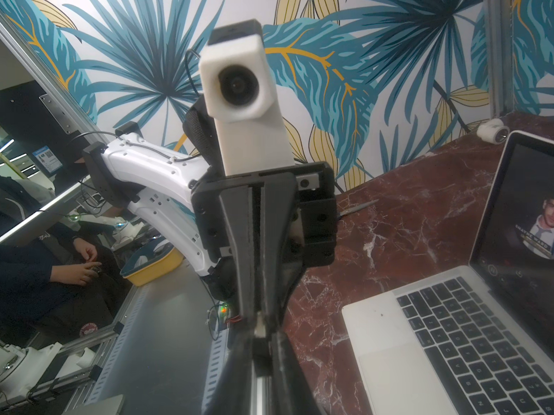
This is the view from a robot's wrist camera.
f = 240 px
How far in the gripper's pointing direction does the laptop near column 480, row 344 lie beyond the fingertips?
Approx. 141 mm
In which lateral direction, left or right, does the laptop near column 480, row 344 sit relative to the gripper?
Right
